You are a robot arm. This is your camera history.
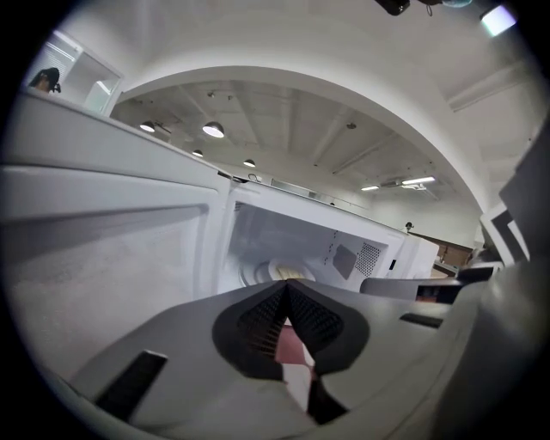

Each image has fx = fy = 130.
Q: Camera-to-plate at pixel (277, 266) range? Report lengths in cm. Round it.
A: 35 cm
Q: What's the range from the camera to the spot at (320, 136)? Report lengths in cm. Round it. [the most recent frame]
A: 271 cm
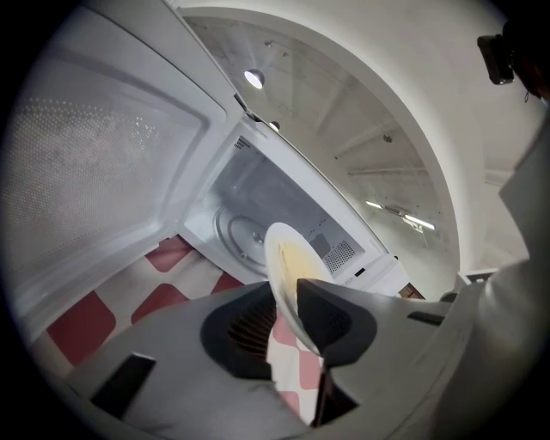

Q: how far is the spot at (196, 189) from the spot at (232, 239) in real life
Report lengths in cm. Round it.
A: 13 cm
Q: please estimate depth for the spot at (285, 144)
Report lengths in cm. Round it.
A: 16 cm
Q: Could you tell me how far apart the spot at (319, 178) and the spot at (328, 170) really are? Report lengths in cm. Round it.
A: 444 cm
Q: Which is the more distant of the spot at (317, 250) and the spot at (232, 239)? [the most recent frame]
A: the spot at (317, 250)
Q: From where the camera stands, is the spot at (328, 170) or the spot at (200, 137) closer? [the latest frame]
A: the spot at (200, 137)
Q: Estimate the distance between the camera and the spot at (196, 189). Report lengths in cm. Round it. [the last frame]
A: 17 cm
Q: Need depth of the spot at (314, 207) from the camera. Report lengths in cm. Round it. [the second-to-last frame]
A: 18 cm
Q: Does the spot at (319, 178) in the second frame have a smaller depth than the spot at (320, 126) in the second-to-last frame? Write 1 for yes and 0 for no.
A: 1
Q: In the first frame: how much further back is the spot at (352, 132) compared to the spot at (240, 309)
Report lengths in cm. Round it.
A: 213 cm
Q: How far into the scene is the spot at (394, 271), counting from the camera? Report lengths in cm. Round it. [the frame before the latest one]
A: 20 cm
